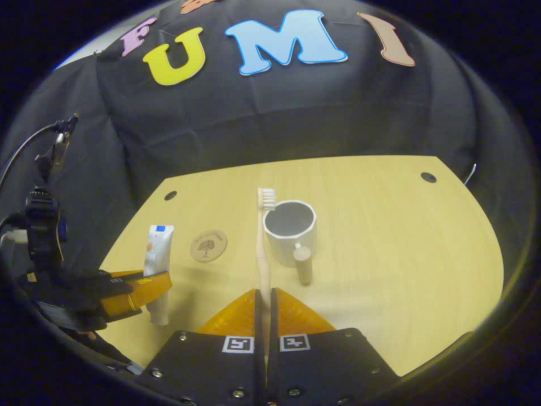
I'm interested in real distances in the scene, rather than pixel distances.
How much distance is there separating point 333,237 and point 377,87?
532mm

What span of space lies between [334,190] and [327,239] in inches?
6.81

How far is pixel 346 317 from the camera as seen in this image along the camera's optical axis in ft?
0.657

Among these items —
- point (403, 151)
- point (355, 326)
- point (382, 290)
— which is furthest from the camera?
point (403, 151)

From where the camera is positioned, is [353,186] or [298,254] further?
[353,186]

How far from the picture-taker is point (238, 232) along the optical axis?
395 mm

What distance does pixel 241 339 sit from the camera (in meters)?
0.067

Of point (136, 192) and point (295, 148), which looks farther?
point (136, 192)

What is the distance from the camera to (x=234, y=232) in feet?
1.302

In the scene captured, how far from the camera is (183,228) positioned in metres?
0.435

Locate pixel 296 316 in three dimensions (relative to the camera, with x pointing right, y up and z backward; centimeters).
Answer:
(1.8, -8.4, -9.6)

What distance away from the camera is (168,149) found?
27.51 inches

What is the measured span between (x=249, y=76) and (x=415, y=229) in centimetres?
67.4

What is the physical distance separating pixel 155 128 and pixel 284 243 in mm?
798

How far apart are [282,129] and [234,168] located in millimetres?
241

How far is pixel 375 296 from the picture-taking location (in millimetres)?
213

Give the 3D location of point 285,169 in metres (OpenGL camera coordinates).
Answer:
(0.051, 0.124, -0.582)

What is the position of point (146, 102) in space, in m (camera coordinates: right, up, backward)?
(-0.547, 0.519, -0.542)

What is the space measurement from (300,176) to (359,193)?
18.8 cm

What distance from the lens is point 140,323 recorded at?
0.708 feet

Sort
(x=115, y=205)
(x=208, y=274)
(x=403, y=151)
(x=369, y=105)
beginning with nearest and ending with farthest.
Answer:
(x=208, y=274), (x=369, y=105), (x=403, y=151), (x=115, y=205)

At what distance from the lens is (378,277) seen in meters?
0.239

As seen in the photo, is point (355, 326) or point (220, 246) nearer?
point (355, 326)
